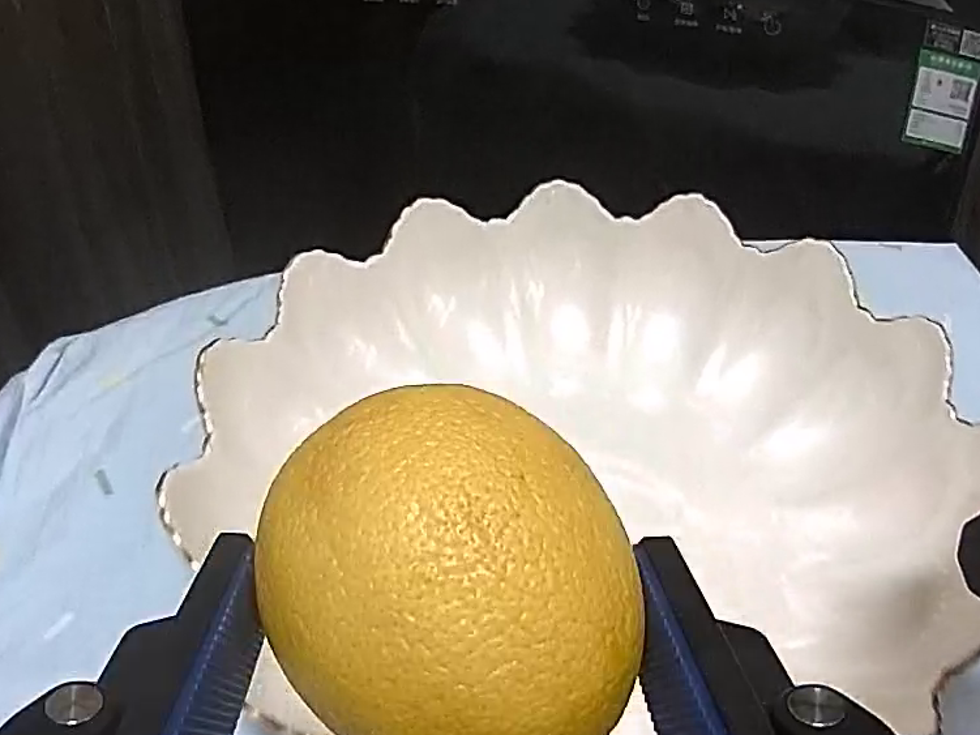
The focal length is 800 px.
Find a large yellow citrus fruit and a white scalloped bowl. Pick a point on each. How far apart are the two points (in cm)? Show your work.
Large yellow citrus fruit: pixel (445, 582), depth ≈ 8.9 cm
White scalloped bowl: pixel (713, 372), depth ≈ 33.7 cm
Offset in the image plane ≈ 11.8 cm
Depth offset = 33.7 − 8.9 = 24.8 cm
Distance = √(offset in the image plane² + depth offset²) = √(11.8² + 24.8²) = 27.5 cm
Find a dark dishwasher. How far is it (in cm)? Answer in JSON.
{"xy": [582, 48], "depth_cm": 50.0}
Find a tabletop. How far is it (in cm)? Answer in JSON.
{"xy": [35, 633], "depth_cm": 25.7}
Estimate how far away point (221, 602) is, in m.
0.09
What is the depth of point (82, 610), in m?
0.27
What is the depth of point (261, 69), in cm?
59.4
